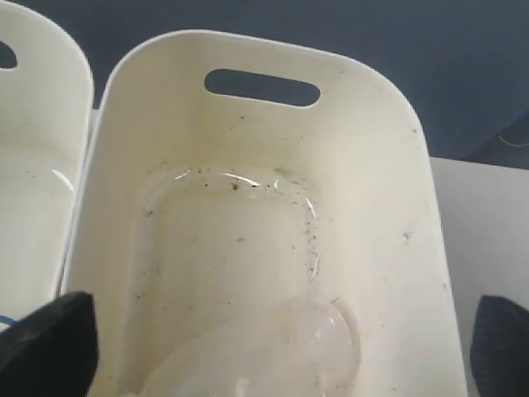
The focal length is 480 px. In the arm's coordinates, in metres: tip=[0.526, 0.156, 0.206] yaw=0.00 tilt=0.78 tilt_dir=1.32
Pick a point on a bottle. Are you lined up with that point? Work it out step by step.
Bottle: at (228, 386)
Where the gripper would land if lowered vertically: (201, 370)
Error right in the picture ≈ 0.020 m
Error up in the picture ≈ -0.010 m
Picture right, in the arm's axes = (cos(yaw), sin(yaw)) = (cos(0.00), sin(0.00)) = (1.000, 0.000)
Picture up, in the arm's axes = (-sin(yaw), cos(yaw)) = (0.000, 1.000)
Move = error right × picture right + error up × picture up = 0.020 × (1.000, 0.000) + (-0.010) × (0.000, 1.000) = (0.020, -0.010) m
Target = tip + move = (0.526, 0.156) + (0.020, -0.010) = (0.546, 0.146) m
Length of the move = √(0.020² + (-0.010)²) = 0.022 m
Lined up (within 0.02 m)? 0.022 ≥ 0.02, so no
